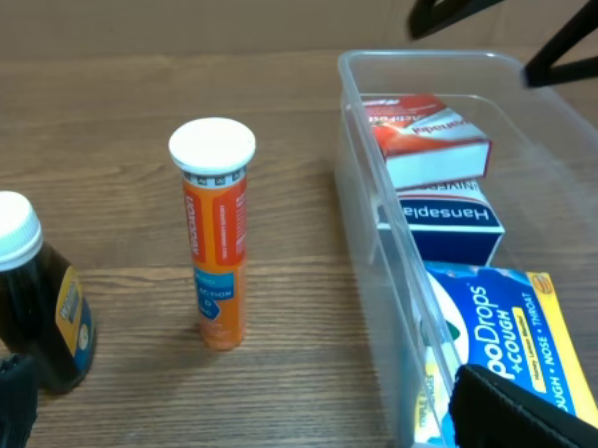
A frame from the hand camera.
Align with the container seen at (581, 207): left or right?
right
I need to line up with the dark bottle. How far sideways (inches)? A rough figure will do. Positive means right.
-4
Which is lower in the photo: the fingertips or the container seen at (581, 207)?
the fingertips
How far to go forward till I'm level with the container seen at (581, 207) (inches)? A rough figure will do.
7
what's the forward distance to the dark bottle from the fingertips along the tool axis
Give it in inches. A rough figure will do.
3
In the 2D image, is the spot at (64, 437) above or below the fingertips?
below
